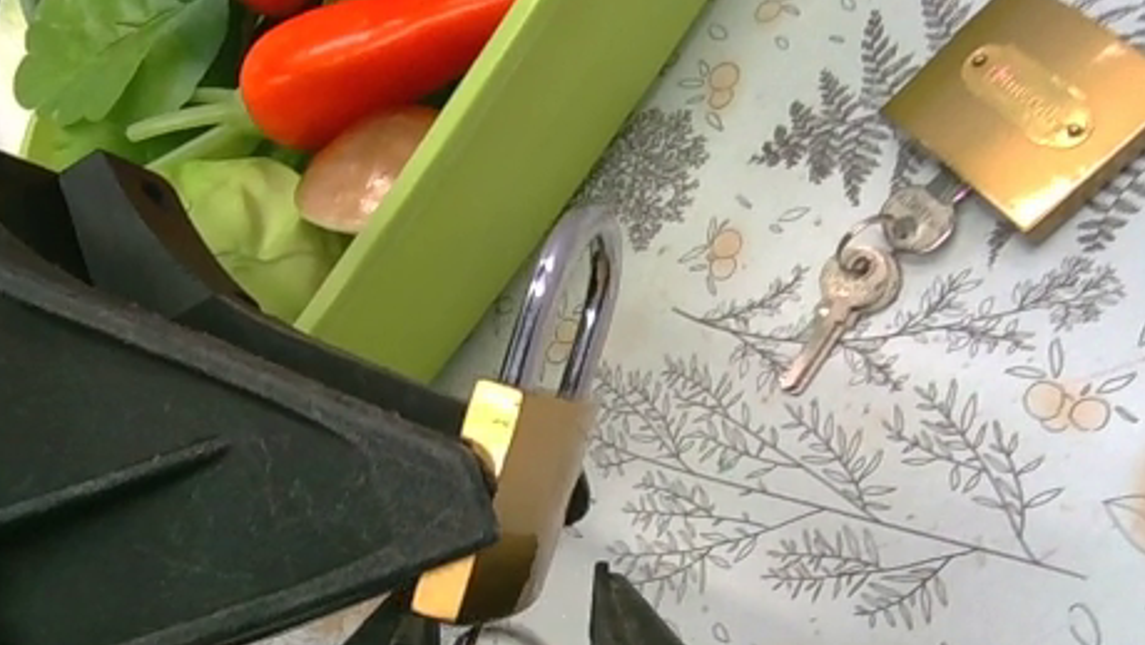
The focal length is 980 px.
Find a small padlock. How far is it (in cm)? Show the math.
Pixel: (526, 434)
Endpoints: (471, 622), (590, 208)
Span in pixels = sqrt((590 - 471)**2 + (622 - 208)**2) = 431 px
Physical span ~ 5.6 cm
Distance = focal length * physical span / span in pixels = 980 * 5.6 / 431 = 12.7 cm
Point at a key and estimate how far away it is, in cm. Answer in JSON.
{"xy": [862, 272], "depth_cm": 26.7}
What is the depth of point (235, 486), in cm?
12.3
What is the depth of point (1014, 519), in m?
0.232
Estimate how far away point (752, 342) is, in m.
0.286
